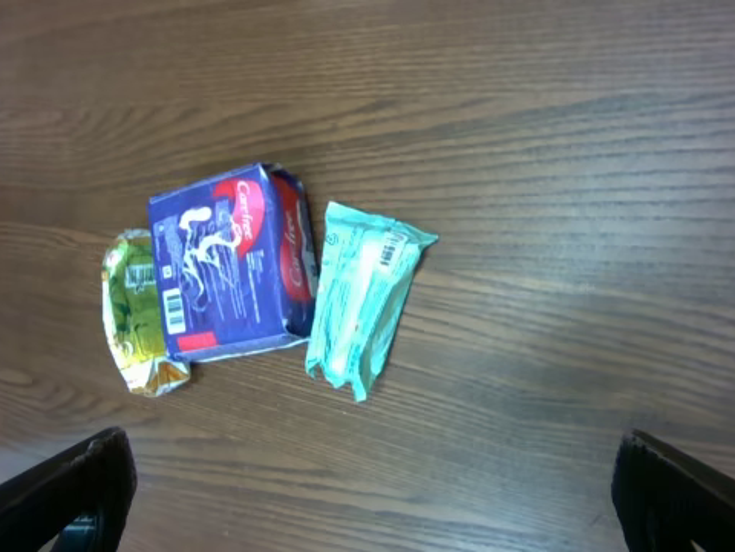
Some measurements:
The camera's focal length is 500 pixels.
Okay, pixel 35,336 versus pixel 300,278: which one's closer to the camera? Reply in plain English.
Answer: Should be pixel 300,278.
Of the two, pixel 172,328 and pixel 5,83, which one is farther back? Reply in plain English.
Answer: pixel 5,83
Is pixel 470,230 farther from the camera than pixel 42,483, or is it the other way around? Reply in plain English.
Answer: Pixel 470,230.
how far between pixel 300,278 and pixel 42,483
Round it. Reply in plain English.
Answer: approx 11 in
Does pixel 662,351 lie beyond 7 in of the camera?
Answer: Yes.
distance pixel 662,351 and pixel 5,83
Round it. Reply in plain English.
Answer: Around 27 in.
